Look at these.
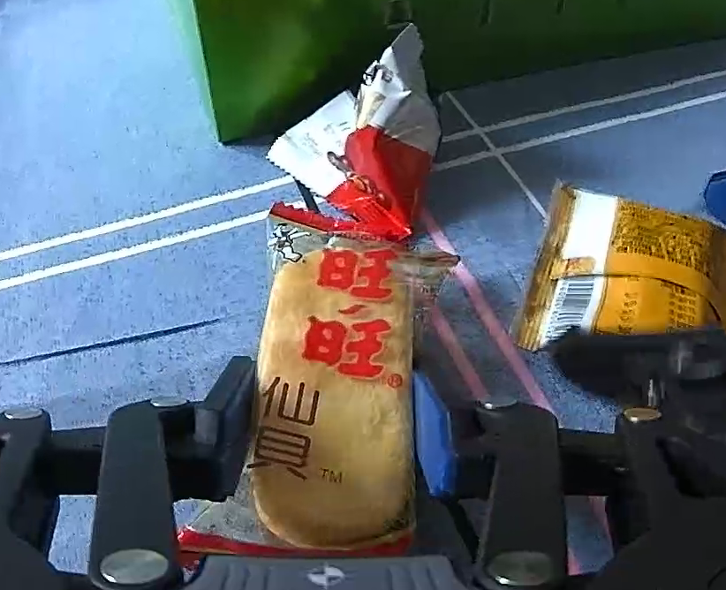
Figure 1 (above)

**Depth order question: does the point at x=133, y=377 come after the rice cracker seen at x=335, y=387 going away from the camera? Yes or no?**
Yes

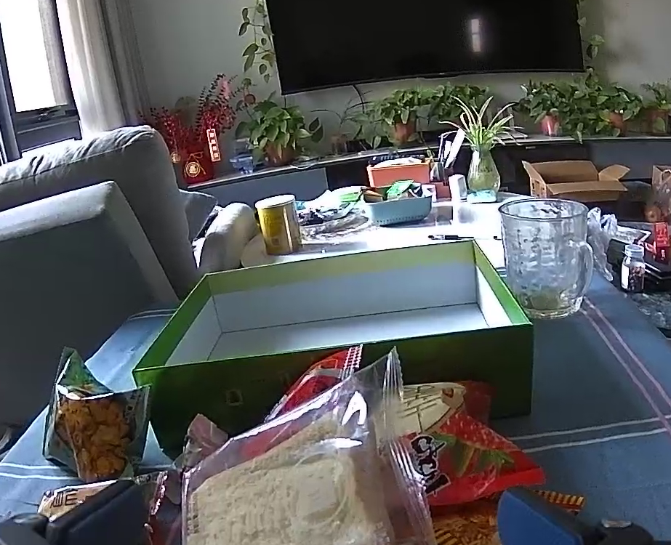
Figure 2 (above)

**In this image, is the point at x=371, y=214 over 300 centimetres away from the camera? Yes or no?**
No

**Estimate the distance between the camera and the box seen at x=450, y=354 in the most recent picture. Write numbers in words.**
Thirty-three centimetres

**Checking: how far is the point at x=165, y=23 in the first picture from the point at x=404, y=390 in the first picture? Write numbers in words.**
Twenty-four centimetres

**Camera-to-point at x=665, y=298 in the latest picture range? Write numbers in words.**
Eighty-eight centimetres

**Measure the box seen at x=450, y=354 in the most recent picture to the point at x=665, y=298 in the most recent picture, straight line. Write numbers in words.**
Seventy-seven centimetres

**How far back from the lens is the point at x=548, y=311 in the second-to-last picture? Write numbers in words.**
Eighteen centimetres

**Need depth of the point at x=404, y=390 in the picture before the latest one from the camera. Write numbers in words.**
Fourteen centimetres

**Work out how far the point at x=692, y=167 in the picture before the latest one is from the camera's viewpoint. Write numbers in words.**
Twenty-three centimetres

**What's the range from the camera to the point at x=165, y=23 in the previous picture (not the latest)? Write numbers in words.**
Twenty-nine centimetres

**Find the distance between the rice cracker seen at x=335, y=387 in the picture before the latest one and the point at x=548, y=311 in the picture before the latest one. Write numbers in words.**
Seven centimetres

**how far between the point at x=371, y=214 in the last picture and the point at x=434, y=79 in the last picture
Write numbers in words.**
One hundred sixty-five centimetres

